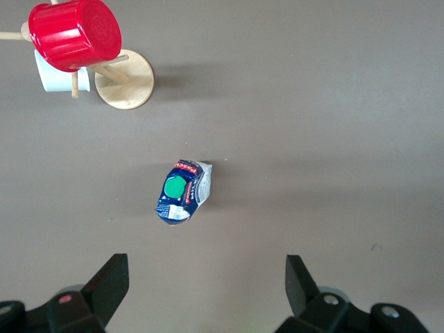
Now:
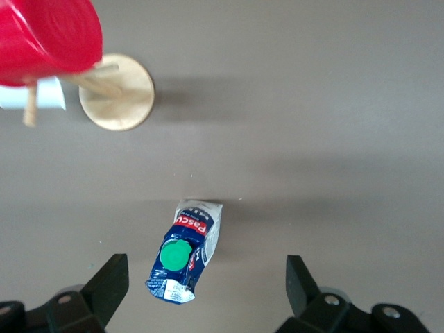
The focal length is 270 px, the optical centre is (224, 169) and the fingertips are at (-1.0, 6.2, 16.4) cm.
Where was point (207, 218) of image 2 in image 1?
[198, 166]
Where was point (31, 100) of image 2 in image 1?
[75, 81]
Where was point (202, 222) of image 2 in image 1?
[193, 166]
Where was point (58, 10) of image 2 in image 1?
[97, 22]
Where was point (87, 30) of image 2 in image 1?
[112, 34]
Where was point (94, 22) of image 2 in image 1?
[116, 29]
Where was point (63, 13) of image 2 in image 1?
[100, 24]
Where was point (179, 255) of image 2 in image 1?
[177, 186]
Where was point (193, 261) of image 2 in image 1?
[188, 192]
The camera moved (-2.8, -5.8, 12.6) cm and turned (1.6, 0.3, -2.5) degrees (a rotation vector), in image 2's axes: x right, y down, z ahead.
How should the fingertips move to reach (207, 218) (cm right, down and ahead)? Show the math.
Match in image 1: (198, 166)
Lens distortion: small
With the camera's turn undone = (198, 166) rotated by (-1.6, -0.3, 2.5) degrees = (197, 172)
Shift in y = 172 - 218 = -46 px
Pixels from centre = 172 - 169 = 3 px
Depth = (focal length * move down - pixels from centre * move ahead) / shift = (270 * (-5.8) - 3 * 12.6) / (-46) = (-1566 - 37.8) / (-46) = -1603.8 / (-46) = 34.9 cm
Right of the camera = (x - centre x) * depth / focal length = (207 - 224) * 34.9 / 270 = -2.2 cm
Down from the camera = (y - centre y) * depth / focal length = (218 - 169) * 34.9 / 270 = 6.3 cm
From the fingertips = (right, down, depth) - fingertips = (-2.2, 6.3, 34.9) - (-1.0, 6.2, 16.4) = (-1.2, 0.1, 18.5) cm
Between the fingers? no
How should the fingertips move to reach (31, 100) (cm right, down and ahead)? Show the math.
Match in image 1: (75, 81)
Lens distortion: small
With the camera's turn undone = (75, 81) rotated by (-1.6, -0.3, 2.5) degrees = (78, 83)
Shift in x = 78 - 31 = 47 px
Pixels from centre = 78 - 224 = -146 px
Depth = (focal length * move right - pixels from centre * move ahead) / shift = (270 * (-2.8) - (-146) * 12.6) / 47 = (-756 - (-1839.6)) / 47 = 1083.6 / 47 = 23.1 cm
Right of the camera: about -16.7 cm
Down from the camera: about -6.0 cm
From the fingertips = (right, down, depth) - fingertips = (-16.7, -6.0, 23.1) - (-1.0, 6.2, 16.4) = (-15.7, -12.2, 6.7) cm
Between the fingers? no
